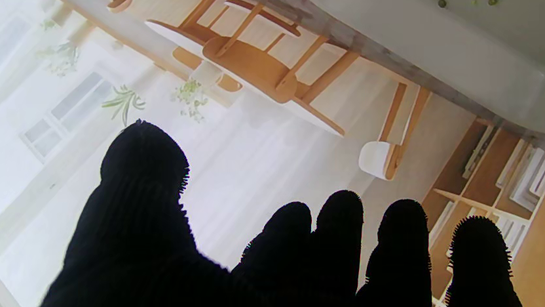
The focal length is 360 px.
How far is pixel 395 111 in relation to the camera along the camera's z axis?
1.537ft

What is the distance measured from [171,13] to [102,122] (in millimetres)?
223

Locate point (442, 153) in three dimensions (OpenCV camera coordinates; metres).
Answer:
(0.216, 0.000, 0.434)

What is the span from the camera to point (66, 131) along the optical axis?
22.88 inches

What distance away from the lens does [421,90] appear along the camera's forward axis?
47.1 centimetres

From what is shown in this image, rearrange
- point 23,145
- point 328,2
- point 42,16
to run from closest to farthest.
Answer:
point 328,2 → point 23,145 → point 42,16

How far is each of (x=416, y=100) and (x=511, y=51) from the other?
8.92 inches

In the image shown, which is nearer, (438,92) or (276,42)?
(438,92)

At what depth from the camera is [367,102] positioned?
1.579 ft

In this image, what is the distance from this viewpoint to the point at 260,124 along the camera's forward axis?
501 mm

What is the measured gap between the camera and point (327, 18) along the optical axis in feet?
1.520

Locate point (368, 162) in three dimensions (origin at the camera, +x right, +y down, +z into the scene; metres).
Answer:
(0.124, 0.011, 0.449)

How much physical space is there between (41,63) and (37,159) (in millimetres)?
199

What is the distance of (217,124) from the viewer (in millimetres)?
515

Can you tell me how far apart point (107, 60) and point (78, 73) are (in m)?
0.054

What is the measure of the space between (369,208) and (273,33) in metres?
0.310

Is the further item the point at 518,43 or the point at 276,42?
the point at 276,42

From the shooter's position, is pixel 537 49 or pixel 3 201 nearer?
pixel 537 49

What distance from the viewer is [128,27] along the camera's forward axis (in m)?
0.648

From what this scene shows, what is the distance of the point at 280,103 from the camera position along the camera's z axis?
50.6 cm

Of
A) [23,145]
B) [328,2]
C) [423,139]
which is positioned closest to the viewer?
[328,2]

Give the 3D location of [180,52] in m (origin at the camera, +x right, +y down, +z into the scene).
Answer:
(-0.145, -0.163, 0.585)

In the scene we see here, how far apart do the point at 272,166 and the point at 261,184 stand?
0.089 feet
